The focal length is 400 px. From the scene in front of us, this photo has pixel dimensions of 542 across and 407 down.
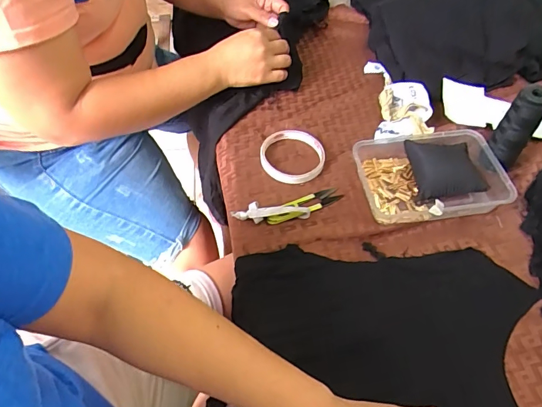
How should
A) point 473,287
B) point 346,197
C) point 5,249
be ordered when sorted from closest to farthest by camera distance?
point 5,249 → point 473,287 → point 346,197

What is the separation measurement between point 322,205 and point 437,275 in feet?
0.510

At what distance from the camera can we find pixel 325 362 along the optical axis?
0.391 meters

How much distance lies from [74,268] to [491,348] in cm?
40.5

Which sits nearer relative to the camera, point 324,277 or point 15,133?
point 324,277

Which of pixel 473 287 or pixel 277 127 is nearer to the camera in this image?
pixel 473 287

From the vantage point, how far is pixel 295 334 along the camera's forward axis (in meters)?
0.402

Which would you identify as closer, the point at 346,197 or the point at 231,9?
the point at 346,197

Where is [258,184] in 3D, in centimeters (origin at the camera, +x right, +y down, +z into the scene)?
(-1.6, -2.5, 51.4)

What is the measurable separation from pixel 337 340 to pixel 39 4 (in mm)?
468

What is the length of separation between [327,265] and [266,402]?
6.47 inches

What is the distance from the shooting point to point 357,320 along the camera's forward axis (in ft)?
1.373

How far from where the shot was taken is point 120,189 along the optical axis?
2.191 feet

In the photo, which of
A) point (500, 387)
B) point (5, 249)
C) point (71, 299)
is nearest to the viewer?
point (5, 249)

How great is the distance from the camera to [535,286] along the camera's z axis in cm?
44.6

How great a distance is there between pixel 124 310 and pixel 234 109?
1.106ft

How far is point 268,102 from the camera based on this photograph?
0.603 metres

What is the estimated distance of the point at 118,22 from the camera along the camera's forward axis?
56.7 centimetres

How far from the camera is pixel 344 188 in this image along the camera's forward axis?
1.684 feet

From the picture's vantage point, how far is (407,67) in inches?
23.81

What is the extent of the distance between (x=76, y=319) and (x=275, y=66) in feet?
1.374

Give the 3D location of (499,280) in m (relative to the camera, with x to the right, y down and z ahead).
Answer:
(0.259, 0.087, 0.454)

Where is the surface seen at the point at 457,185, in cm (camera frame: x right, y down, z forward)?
(22.7, -2.2, 48.8)
